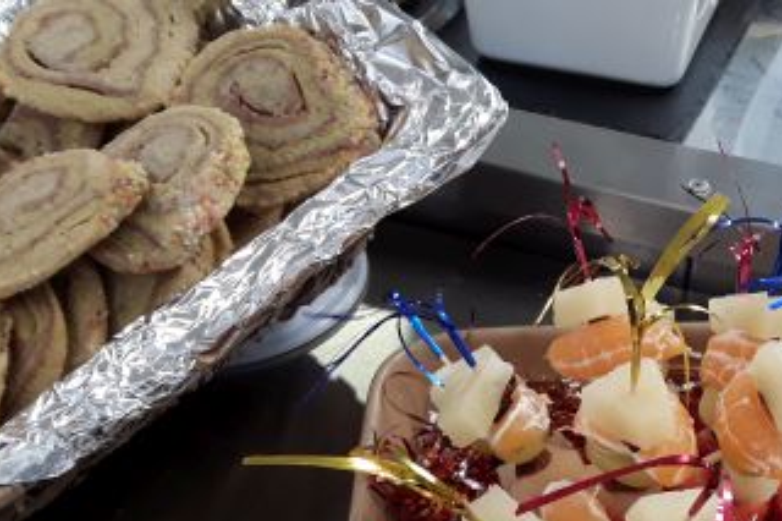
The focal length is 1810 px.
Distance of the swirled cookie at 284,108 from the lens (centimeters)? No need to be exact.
66 centimeters from the camera.
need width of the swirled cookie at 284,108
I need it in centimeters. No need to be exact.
It measures about 7 centimeters.
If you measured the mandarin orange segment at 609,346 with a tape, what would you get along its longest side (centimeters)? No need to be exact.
Roughly 4 centimeters.
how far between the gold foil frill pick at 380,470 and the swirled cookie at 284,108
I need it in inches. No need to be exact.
Roughly 10 inches in a straight line.
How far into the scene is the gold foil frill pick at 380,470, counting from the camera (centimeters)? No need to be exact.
Roughly 45 centimeters.
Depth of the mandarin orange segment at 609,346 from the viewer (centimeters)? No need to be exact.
Close to 50 centimeters.
